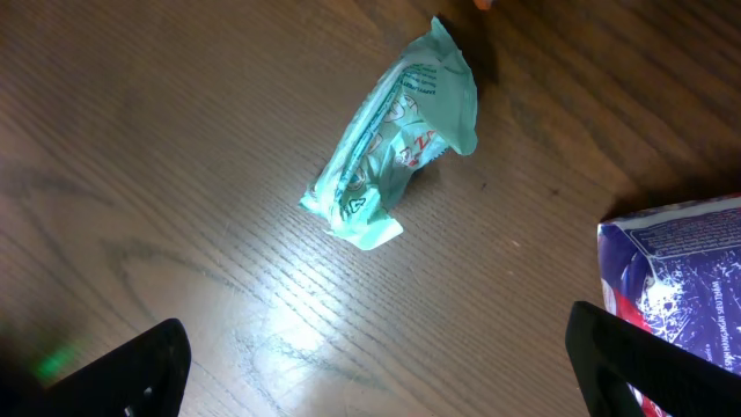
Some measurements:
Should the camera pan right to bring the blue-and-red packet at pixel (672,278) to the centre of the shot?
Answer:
yes
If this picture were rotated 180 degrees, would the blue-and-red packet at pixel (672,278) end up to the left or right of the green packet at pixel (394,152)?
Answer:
left
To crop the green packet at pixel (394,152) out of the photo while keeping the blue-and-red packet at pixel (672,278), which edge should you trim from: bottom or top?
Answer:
top
